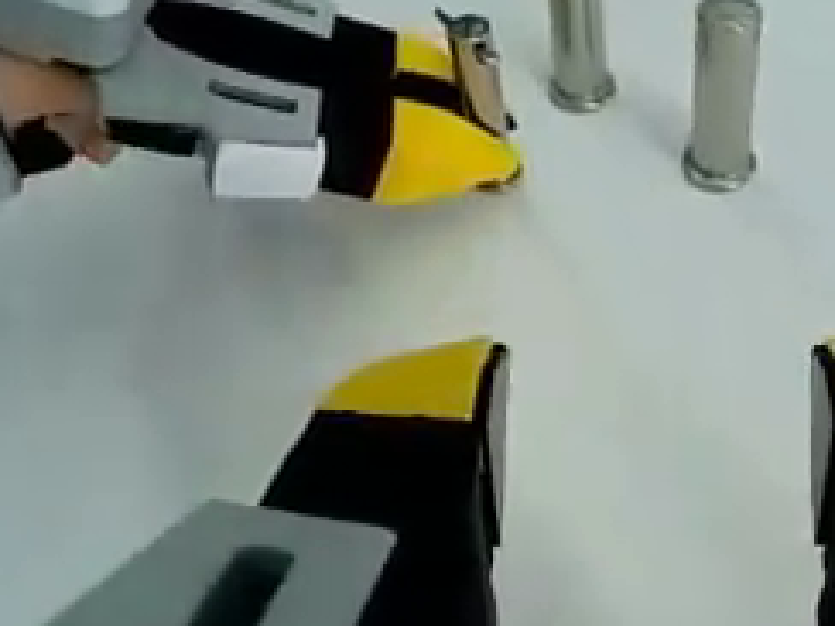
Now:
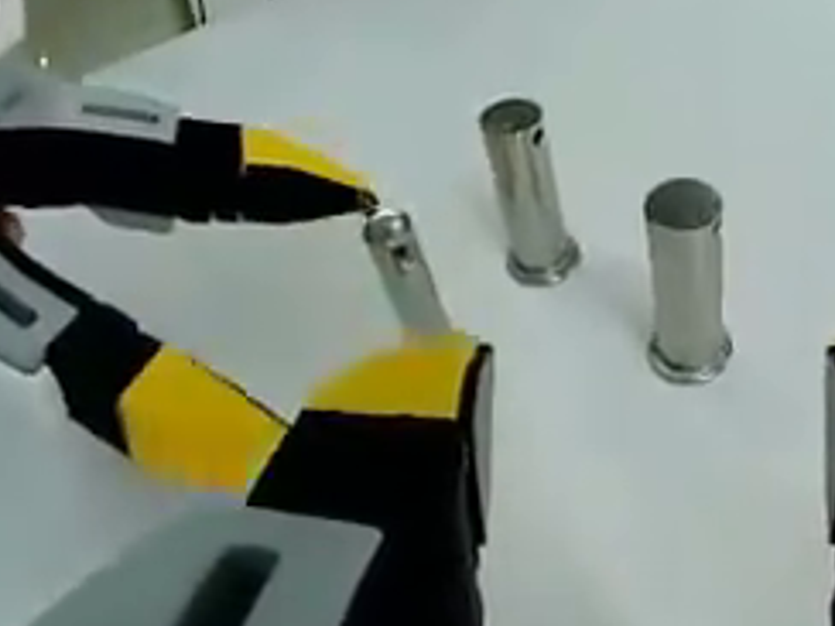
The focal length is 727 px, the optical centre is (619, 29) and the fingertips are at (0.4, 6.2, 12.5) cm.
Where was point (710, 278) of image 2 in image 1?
[745, 88]
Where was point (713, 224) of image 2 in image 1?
[753, 33]
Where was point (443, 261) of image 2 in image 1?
[505, 71]
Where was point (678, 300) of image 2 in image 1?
[715, 107]
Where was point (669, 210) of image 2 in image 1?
[716, 16]
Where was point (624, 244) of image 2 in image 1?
[657, 76]
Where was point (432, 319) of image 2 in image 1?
[495, 121]
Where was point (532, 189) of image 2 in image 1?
[583, 19]
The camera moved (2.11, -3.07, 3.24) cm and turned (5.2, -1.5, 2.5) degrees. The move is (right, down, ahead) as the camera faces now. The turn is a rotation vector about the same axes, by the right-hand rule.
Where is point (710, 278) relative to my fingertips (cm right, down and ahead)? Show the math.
Match in image 1: (745, 88)
Lens distortion: too large to triangulate
Estimated depth ≈ 18.2 cm
Right of the camera ≈ 2.4 cm
Down from the camera ≈ 6.6 cm
Offset = (right, down, depth) − fingertips = (2.4, 6.6, 18.2) − (0.4, 6.2, 12.5) = (2.0, 0.4, 5.7) cm
Between the fingers? no
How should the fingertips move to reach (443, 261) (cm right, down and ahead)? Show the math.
Match in image 1: (505, 71)
Lens distortion: too large to triangulate
Estimated depth ≈ 25.0 cm
Right of the camera ≈ -6.4 cm
Down from the camera ≈ 8.5 cm
Offset = (right, down, depth) − fingertips = (-6.4, 8.5, 25.0) − (0.4, 6.2, 12.5) = (-6.8, 2.3, 12.5) cm
Between the fingers? no
